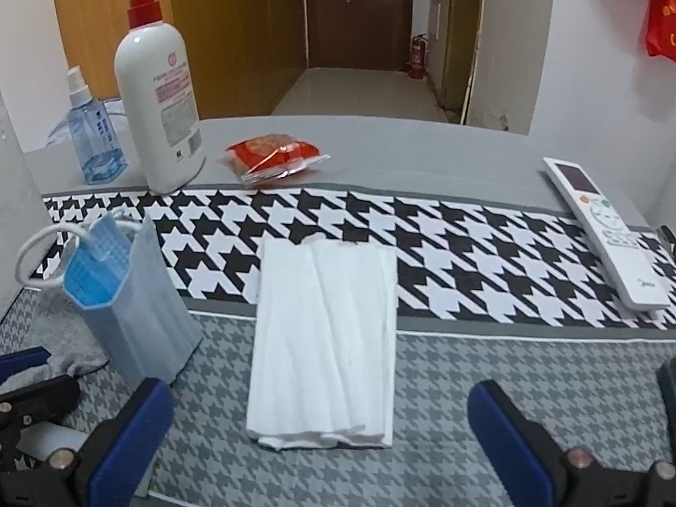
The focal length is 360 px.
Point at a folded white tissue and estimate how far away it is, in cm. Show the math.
Location: (325, 337)
Endpoints: (253, 341), (396, 348)
Size in the image = √((396 - 253)² + (348 - 341)²) = 143 px
Real size ≈ 6.7 cm
Distance from the camera = focal length · real size / size in the image = 360 · 6.7 / 143 = 16.9 cm
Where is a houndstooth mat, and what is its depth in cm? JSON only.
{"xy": [524, 396], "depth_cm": 15.3}
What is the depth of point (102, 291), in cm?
10.1
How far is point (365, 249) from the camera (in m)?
0.214
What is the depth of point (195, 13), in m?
1.108
